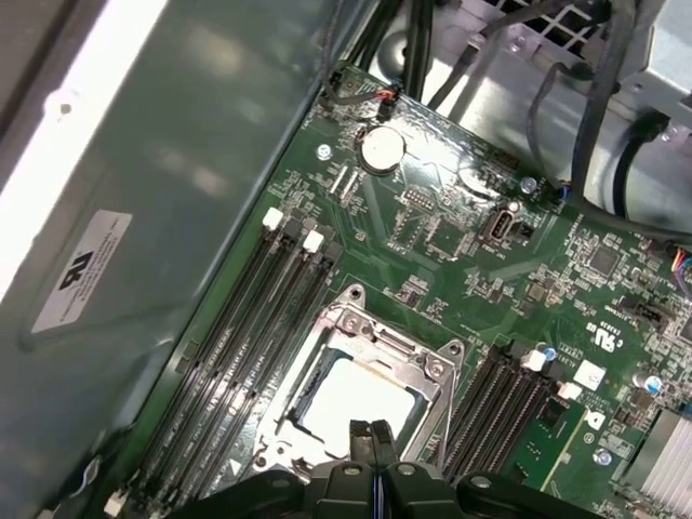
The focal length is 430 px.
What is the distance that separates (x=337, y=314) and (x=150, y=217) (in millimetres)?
110

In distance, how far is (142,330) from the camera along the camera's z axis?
157 mm

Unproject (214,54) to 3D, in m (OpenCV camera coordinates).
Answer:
(-0.031, -0.049, 0.100)

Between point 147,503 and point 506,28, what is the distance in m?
0.289

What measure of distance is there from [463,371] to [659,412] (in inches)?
4.02

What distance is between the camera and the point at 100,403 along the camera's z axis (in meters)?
0.159

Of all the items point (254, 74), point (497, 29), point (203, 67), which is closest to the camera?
point (203, 67)

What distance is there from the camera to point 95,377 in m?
0.139

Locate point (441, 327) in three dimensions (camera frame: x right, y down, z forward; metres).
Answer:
(0.047, 0.031, 0.209)

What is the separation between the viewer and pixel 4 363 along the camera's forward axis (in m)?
0.086

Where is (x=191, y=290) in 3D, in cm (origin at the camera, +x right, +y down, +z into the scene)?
(-6.9, 1.2, 19.2)

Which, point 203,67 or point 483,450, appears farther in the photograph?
point 483,450

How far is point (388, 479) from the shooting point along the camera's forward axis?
10.6 cm

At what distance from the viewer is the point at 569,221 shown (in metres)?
0.210

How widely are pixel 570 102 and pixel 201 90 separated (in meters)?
0.199

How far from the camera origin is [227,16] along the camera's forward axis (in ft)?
0.317

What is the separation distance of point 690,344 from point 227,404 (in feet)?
0.760

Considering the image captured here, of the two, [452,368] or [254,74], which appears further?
[452,368]

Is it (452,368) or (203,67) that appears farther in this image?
(452,368)

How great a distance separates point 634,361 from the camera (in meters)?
0.212

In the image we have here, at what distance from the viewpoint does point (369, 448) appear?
0.435 ft

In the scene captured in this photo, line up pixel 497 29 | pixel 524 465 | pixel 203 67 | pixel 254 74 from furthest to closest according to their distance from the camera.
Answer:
pixel 497 29, pixel 524 465, pixel 254 74, pixel 203 67

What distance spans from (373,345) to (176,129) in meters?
0.134
